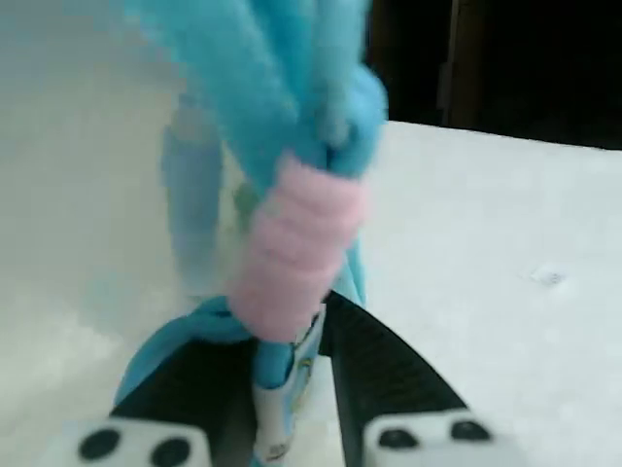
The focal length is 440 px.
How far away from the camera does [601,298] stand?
241 millimetres

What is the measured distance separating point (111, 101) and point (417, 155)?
0.367m

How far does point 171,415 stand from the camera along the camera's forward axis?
8.3 cm

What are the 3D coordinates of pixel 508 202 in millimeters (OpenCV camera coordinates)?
(131, -21, 305)

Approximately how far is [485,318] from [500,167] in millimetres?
142

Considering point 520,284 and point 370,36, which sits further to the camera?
point 370,36

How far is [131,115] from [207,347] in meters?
0.440

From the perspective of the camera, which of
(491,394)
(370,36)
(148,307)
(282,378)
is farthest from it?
(370,36)

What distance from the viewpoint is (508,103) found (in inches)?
34.23

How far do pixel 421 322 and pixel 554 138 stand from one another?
0.767 metres

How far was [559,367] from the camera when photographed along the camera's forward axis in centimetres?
21.6

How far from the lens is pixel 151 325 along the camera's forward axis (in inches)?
10.51

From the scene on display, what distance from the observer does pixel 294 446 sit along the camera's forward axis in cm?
20.5

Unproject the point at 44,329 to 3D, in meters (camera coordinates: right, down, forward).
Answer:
(-0.174, 0.060, 0.277)

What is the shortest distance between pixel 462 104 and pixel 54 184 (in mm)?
849

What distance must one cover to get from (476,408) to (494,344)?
0.122 feet

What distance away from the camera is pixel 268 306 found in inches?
3.74

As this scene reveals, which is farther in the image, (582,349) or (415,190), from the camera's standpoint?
(415,190)

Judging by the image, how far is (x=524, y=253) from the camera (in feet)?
0.887

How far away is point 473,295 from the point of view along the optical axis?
0.253 m

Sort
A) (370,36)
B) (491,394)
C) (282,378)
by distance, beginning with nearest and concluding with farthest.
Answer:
(282,378) → (491,394) → (370,36)

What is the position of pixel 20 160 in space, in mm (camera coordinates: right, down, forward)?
(-302, -74, 441)

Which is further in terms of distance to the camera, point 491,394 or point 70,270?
point 70,270
